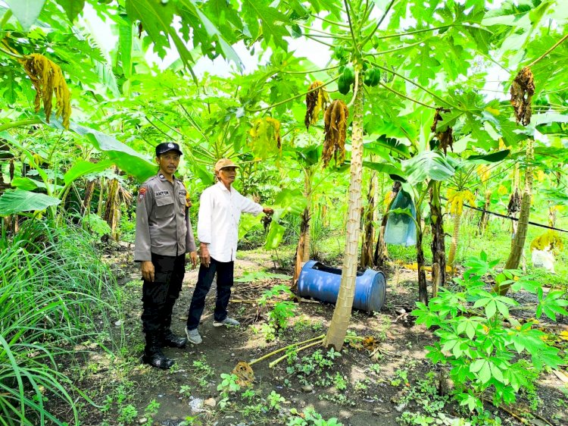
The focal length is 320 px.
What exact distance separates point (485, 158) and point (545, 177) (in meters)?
8.57

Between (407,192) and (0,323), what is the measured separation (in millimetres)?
3854

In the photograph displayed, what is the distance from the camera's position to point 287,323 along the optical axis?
3.66 meters

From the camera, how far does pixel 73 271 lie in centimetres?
272

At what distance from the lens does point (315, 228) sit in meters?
6.74

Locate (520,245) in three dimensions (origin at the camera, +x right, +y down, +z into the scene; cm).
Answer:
(301, 41, 403)

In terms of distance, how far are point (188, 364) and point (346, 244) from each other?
179cm

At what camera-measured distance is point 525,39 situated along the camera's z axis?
70.6 inches

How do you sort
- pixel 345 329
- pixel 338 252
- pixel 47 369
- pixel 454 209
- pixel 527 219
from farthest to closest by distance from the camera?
pixel 338 252
pixel 454 209
pixel 527 219
pixel 345 329
pixel 47 369

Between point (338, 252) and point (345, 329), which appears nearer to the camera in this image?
point (345, 329)

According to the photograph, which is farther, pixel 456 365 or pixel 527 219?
pixel 527 219

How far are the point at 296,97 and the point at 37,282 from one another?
249 cm

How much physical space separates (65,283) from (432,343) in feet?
11.6

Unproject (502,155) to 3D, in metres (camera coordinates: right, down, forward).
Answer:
(2.13, -0.57, 3.09)

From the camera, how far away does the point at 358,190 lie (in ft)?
8.82

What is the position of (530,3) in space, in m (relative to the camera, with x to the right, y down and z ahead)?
(1.60, -1.36, 2.05)

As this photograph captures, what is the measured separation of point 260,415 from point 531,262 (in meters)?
7.88

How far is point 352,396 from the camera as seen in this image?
2.46m

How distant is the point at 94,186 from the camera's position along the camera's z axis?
253 inches

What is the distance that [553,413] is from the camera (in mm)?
2344

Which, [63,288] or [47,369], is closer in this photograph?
[47,369]

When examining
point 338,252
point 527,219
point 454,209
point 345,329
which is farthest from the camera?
point 338,252

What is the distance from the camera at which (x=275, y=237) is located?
4.36 metres
